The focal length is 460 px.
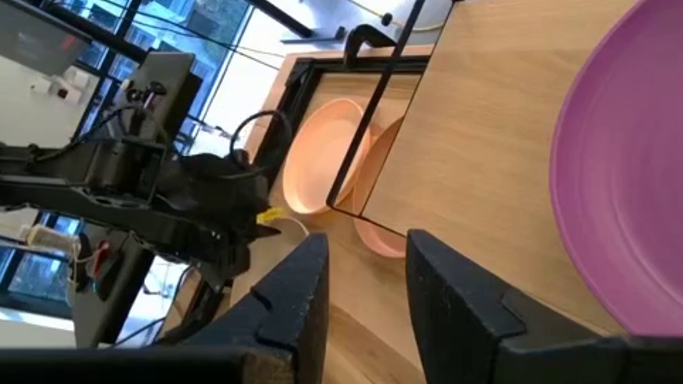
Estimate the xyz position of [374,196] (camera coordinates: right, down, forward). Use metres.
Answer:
(0.027, 0.003, 0.377)

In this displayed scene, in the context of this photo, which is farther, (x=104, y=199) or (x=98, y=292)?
(x=98, y=292)

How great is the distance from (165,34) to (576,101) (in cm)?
372.5

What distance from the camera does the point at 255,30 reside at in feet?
11.637

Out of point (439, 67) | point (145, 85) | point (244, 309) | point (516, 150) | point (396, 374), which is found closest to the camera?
point (244, 309)

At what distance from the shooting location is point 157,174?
0.514 m

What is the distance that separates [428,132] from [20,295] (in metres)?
3.923

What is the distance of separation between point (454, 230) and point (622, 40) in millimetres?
145

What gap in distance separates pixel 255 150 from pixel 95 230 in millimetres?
688

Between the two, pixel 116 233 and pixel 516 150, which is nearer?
pixel 516 150

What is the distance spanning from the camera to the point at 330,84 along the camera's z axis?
2.586ft

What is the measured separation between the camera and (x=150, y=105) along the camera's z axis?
1.097 meters

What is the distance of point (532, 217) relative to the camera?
271 millimetres

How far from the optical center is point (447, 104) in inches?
13.94

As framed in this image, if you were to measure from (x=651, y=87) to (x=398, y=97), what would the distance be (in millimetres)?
434

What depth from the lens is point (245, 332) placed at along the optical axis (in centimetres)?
6.1

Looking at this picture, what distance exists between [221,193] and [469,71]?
0.311m

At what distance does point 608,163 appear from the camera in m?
0.216

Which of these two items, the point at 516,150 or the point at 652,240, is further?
the point at 516,150

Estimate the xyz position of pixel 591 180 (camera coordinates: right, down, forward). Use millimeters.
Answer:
(116, -5, 216)

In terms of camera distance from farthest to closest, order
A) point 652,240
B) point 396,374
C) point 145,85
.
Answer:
point 145,85 → point 396,374 → point 652,240

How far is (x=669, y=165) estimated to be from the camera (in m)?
0.205

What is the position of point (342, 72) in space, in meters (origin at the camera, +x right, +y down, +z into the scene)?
(0.000, -0.203, 0.772)
